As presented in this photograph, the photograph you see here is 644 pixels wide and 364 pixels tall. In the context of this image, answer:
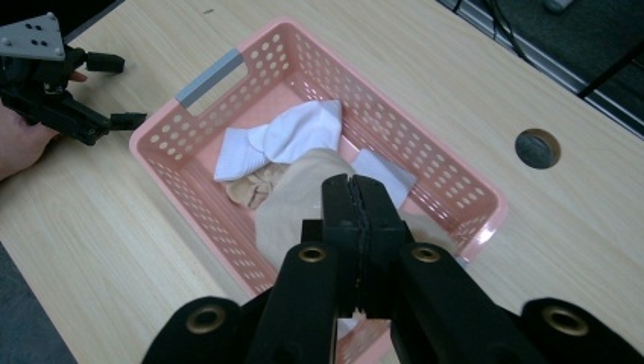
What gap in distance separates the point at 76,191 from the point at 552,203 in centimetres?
54.4

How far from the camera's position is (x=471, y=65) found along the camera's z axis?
0.404 meters

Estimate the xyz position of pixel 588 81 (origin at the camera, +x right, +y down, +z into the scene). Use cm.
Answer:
(88.4, -33.4, 108.4)

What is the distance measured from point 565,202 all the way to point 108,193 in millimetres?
517

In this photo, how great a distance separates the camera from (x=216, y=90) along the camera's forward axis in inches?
16.74

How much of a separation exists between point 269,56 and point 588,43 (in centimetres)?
127.6

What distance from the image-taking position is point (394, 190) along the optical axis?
356 mm

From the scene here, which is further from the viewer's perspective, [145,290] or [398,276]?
[145,290]

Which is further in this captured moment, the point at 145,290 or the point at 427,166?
the point at 145,290

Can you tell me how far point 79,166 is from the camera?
404 mm

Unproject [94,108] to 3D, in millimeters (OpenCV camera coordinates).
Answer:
(-298, -97, 431)

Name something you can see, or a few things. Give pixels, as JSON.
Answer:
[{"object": "sock", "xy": [299, 202]}]

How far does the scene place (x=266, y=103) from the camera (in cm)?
40.9

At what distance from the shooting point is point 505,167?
1.203 ft

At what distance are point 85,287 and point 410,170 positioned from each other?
382 mm

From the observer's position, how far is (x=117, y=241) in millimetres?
373

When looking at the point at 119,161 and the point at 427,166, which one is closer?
the point at 427,166

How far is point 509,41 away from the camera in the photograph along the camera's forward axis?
114.8cm
